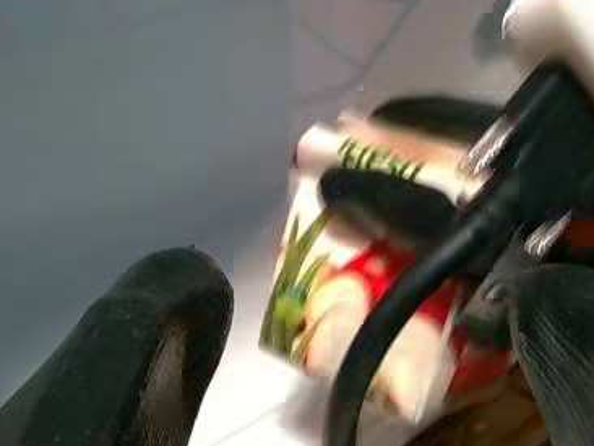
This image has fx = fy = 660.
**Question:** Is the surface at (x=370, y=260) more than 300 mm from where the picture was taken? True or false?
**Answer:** false

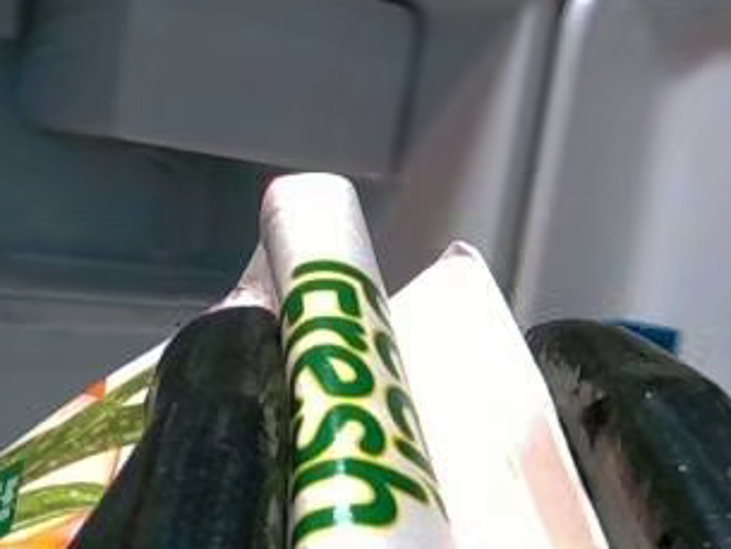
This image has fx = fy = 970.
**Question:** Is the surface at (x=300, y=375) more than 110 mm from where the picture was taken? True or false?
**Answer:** false

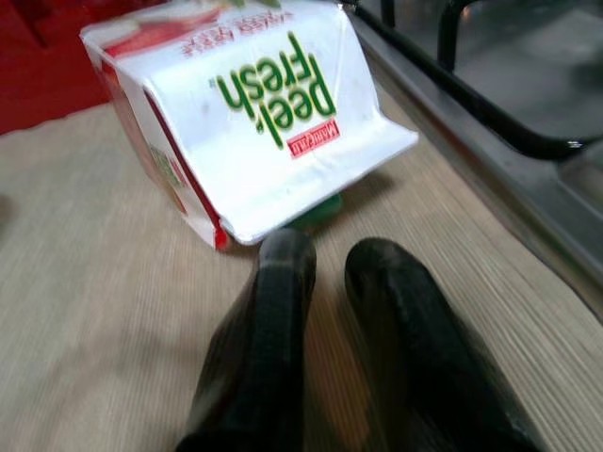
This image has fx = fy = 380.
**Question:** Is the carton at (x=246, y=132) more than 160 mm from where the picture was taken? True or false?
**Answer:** false

